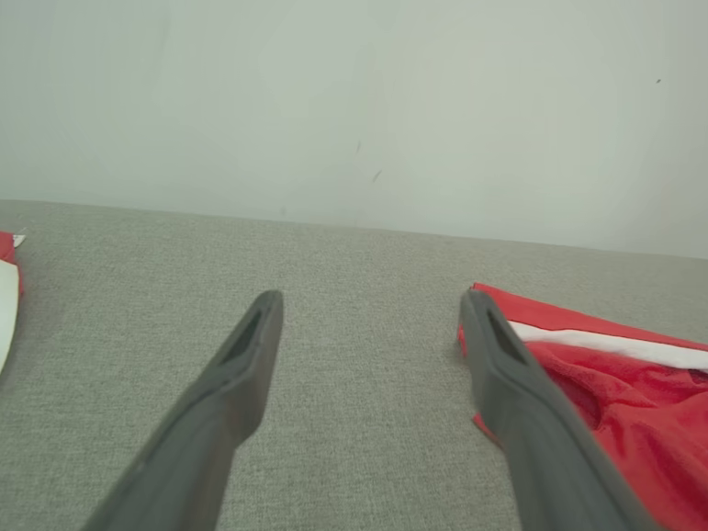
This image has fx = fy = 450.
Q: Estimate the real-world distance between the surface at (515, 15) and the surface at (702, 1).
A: 0.268 m.
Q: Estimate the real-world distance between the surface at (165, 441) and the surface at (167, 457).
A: 0.003 m.
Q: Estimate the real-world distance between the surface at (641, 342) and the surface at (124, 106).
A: 0.540 m.
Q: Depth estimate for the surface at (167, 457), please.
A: 0.067 m.
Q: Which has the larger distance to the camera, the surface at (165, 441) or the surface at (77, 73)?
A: The surface at (77, 73).
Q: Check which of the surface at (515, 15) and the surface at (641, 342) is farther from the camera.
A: The surface at (515, 15).
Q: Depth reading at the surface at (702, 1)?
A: 0.553 m.
